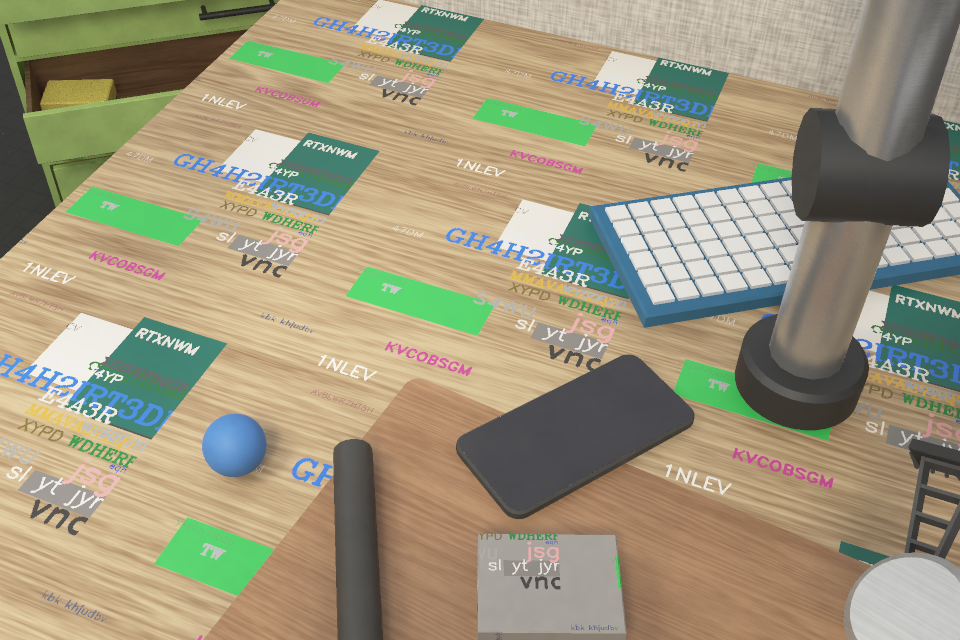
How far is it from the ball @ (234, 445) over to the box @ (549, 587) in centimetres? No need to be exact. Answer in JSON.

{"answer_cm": 21}

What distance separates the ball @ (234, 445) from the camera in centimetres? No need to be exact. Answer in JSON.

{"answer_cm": 67}

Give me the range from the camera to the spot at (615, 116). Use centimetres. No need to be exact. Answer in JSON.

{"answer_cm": 99}

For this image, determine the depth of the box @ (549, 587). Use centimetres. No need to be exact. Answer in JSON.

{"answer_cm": 61}

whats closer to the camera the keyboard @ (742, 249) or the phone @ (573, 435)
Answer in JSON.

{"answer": "phone"}

